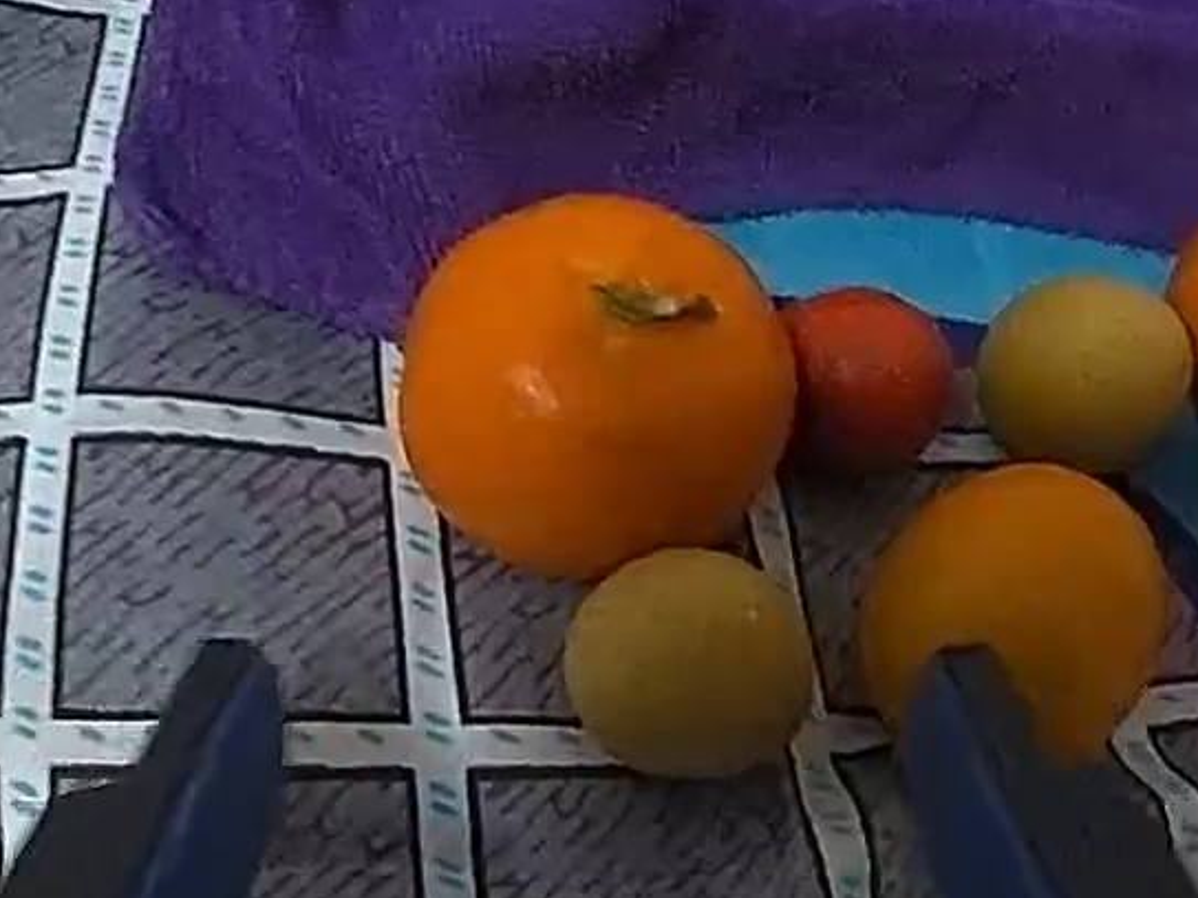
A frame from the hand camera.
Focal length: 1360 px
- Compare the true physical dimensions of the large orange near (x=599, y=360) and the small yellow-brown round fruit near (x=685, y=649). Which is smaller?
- The small yellow-brown round fruit
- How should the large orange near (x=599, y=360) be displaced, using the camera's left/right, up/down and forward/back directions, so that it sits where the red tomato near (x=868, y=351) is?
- Right: 3.1 centimetres / up: 0.0 centimetres / forward: 2.4 centimetres
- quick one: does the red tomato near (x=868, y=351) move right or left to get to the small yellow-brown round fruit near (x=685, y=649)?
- Left
